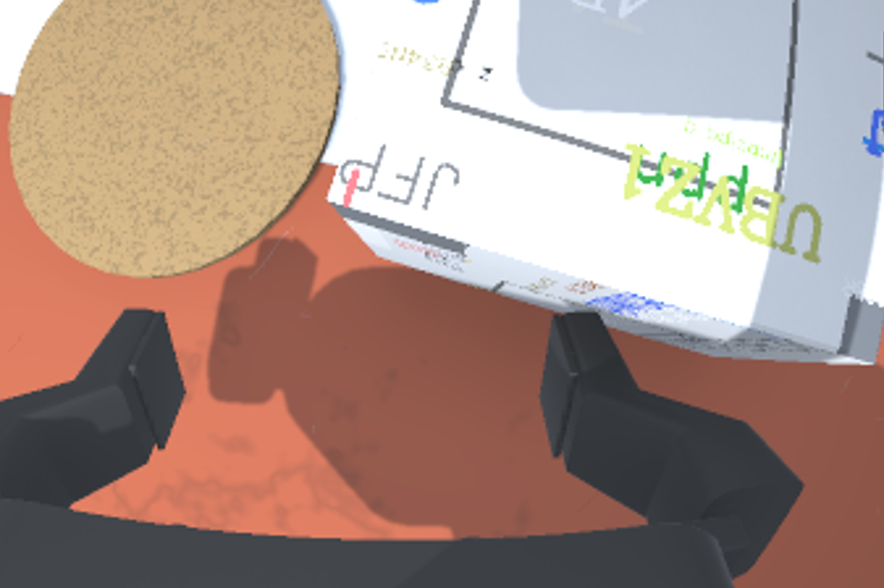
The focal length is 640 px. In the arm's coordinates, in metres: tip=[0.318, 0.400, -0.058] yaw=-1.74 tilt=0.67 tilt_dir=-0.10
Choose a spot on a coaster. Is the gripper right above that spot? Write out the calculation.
Coaster: pixel (174, 106)
Where the gripper would land if lowered vertically: (377, 352)
Error right in the image ≈ -0.055 m
Error up in the image ≈ 0.064 m
Image right, in the arm's axes = (cos(yaw), sin(yaw)) = (cos(-1.74), sin(-1.74)) = (-0.168, -0.986)
Image up, in the arm's axes = (-sin(yaw), cos(yaw)) = (0.986, -0.168)
Move = error right × image right + error up × image up = -0.055 × (-0.168, -0.986) + 0.064 × (0.986, -0.168) = (0.072, 0.043) m
Goal = tip + move = (0.318, 0.400) + (0.072, 0.043) = (0.390, 0.443) m
Length of the move = √(0.072² + 0.043²) = 0.084 m
Lined up (within 0.02 m)? 0.084 ≥ 0.02, so no
